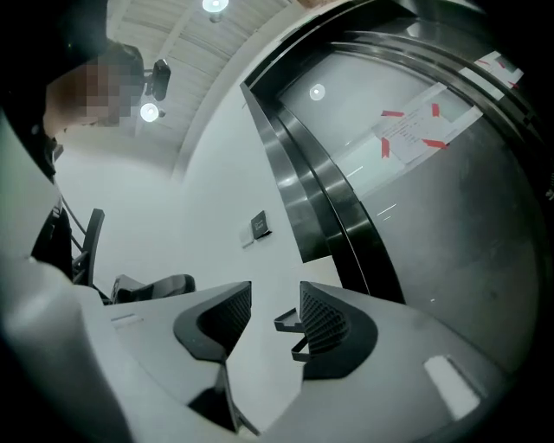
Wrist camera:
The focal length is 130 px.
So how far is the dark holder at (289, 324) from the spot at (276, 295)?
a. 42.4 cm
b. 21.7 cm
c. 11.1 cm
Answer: b
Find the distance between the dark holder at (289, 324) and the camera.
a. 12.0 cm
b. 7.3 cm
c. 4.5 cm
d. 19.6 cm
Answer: d
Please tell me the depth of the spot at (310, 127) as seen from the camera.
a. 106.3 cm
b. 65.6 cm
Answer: b
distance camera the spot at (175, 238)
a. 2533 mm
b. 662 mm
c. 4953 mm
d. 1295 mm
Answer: a
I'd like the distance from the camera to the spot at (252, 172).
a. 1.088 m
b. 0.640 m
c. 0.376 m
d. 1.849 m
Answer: b
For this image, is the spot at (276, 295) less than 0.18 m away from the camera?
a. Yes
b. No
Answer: b
